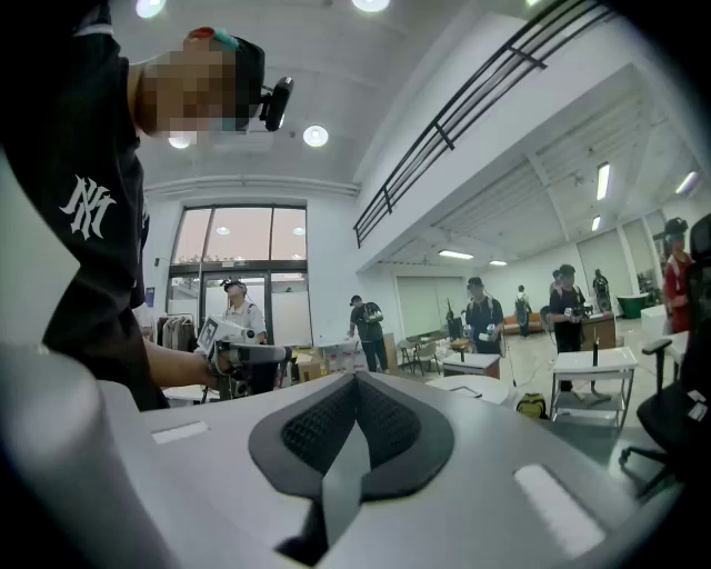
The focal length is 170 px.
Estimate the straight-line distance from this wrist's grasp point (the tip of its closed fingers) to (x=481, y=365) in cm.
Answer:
203.2

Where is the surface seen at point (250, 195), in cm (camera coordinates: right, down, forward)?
(-256.4, -230.0, 343.2)

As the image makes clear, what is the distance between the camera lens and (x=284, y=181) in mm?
3631

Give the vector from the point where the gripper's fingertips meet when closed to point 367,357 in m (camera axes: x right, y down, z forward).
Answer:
(0.235, 1.218, 2.860)

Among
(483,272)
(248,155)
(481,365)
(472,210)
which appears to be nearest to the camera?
(481,365)

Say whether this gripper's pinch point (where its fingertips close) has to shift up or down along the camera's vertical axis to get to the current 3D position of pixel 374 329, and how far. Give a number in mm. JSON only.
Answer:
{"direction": "down", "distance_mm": 705}

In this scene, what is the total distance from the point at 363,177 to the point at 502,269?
5.524m

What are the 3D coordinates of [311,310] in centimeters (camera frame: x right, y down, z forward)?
(-97.1, 50.0, 369.3)

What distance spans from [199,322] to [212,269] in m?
1.225

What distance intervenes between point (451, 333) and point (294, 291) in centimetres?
472.9

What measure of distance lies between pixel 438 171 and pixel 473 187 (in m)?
0.491

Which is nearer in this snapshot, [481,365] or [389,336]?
[481,365]

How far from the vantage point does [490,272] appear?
5645 mm

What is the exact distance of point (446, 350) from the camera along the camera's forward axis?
386.5 centimetres

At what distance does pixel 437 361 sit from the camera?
332.9 cm

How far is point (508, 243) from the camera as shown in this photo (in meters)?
3.690

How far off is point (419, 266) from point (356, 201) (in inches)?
110.76

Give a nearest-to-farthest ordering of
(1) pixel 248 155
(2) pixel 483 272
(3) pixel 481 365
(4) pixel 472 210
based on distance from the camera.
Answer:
1. (3) pixel 481 365
2. (4) pixel 472 210
3. (1) pixel 248 155
4. (2) pixel 483 272

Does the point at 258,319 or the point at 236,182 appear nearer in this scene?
the point at 258,319

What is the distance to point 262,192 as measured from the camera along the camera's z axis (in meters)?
3.569

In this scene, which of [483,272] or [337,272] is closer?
[337,272]

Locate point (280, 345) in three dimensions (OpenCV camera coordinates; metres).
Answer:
(-1.656, 1.264, 3.468)

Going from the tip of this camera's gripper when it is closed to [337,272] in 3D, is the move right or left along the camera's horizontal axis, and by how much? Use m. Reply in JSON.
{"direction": "left", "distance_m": 0.426}

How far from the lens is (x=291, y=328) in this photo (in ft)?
11.960

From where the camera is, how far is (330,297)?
153.38 inches

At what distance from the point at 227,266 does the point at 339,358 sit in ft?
10.621

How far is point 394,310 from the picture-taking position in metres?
4.477
